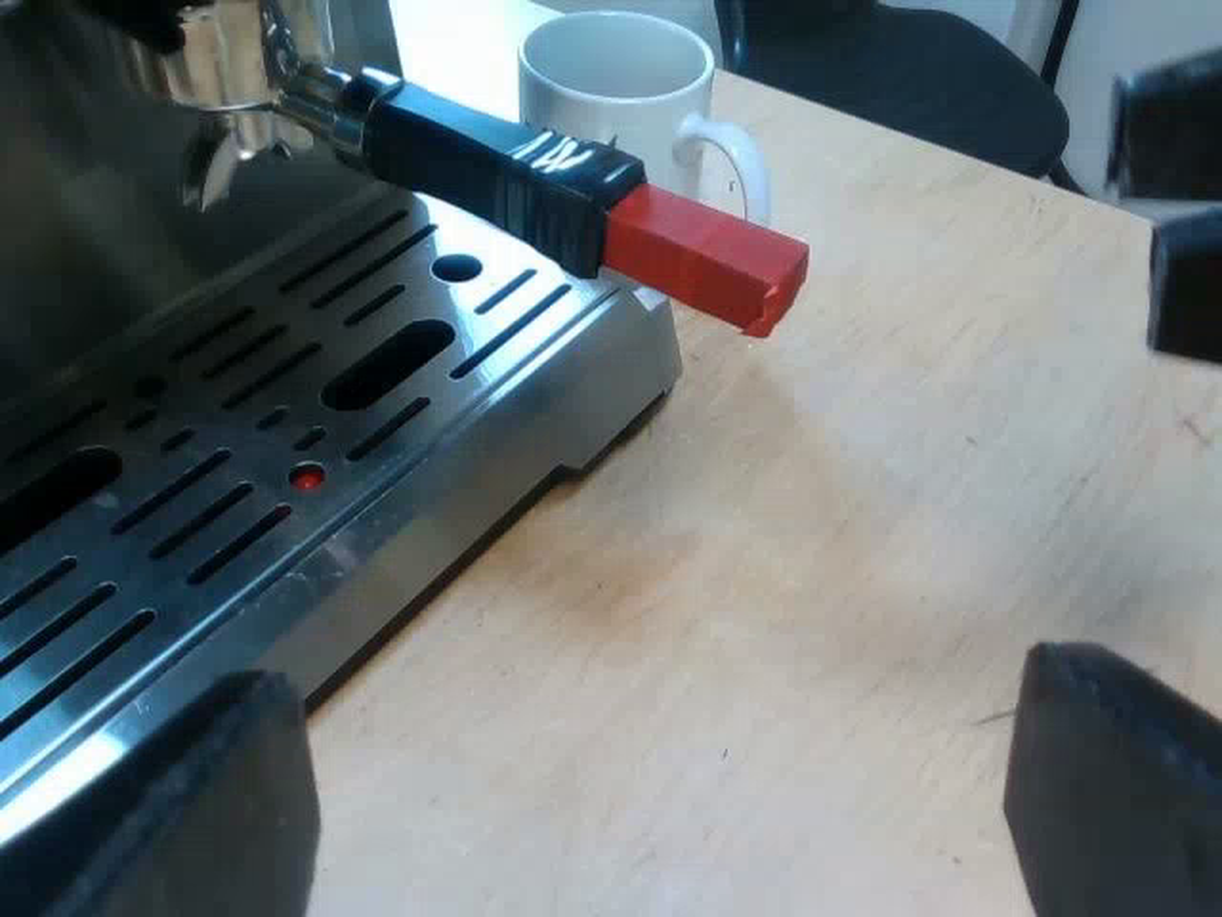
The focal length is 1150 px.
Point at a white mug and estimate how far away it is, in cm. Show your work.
Position in the image: (613, 77)
Edges: (528, 38), (757, 148)
Size in the image = √((757 - 528)² + (148 - 38)²) = 254 px
Physical size ≈ 10.9 cm
Distance = focal length · physical size / size in the image = 1150 · 10.9 / 254 = 49.4 cm
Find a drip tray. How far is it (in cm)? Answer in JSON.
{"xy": [214, 497], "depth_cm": 34.2}
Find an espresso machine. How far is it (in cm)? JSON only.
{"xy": [316, 323], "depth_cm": 40.1}
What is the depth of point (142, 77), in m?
0.30
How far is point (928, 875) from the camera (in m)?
0.33
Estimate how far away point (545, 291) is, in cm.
42.2
